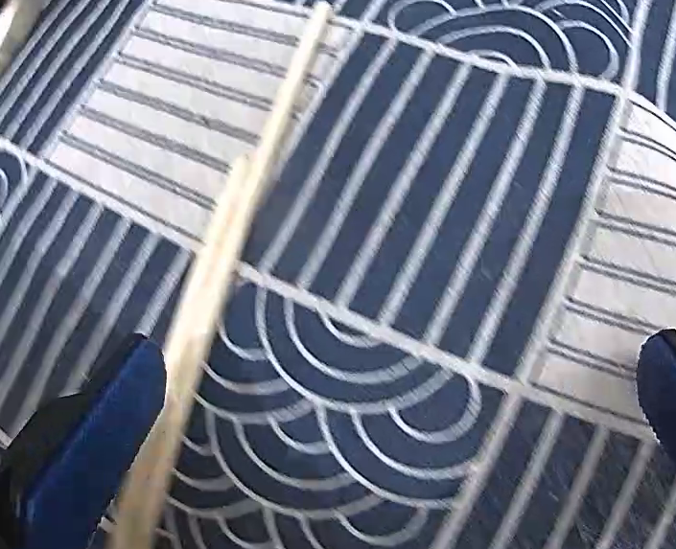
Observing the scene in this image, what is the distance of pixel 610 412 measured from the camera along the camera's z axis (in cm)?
11.4

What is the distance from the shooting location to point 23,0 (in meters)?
0.183

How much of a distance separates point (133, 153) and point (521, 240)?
106 millimetres

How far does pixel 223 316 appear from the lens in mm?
138

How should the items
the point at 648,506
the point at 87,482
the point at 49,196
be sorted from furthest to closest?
the point at 49,196
the point at 648,506
the point at 87,482

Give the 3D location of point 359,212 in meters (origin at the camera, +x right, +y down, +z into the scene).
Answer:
(0.005, -0.015, 0.138)

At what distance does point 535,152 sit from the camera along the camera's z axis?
133mm

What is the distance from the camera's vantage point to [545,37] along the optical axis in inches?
5.56

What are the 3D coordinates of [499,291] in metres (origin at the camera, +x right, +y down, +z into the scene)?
(0.035, 0.004, 0.126)

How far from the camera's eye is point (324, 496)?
121mm

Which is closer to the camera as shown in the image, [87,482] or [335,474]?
[87,482]

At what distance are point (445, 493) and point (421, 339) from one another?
1.34 inches

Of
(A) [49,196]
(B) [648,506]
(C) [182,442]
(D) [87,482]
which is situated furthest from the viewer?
(A) [49,196]

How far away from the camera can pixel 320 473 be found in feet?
0.404

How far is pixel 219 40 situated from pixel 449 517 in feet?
0.465

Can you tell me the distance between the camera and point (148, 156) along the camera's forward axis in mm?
156

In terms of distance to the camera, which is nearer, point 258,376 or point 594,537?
point 594,537

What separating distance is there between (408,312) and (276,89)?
0.071m

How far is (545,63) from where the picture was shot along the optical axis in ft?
0.456

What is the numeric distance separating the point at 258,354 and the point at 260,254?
0.079 feet

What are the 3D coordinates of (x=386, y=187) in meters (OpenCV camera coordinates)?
(0.012, -0.021, 0.139)

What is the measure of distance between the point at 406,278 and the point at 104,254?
80mm

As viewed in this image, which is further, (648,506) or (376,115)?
(376,115)
